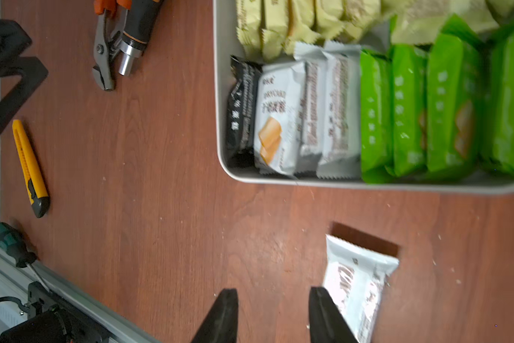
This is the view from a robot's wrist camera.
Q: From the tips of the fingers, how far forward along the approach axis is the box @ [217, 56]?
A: 14.2 cm
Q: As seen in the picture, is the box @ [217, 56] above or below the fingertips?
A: above
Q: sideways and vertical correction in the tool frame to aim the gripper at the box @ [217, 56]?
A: 4.8 cm left, 7.0 cm up
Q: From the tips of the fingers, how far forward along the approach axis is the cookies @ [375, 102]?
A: 9.0 cm
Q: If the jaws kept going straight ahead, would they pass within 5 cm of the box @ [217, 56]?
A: nope
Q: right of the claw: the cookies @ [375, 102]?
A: yep
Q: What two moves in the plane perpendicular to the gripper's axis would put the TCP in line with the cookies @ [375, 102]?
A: 5.8 cm right, 5.0 cm up
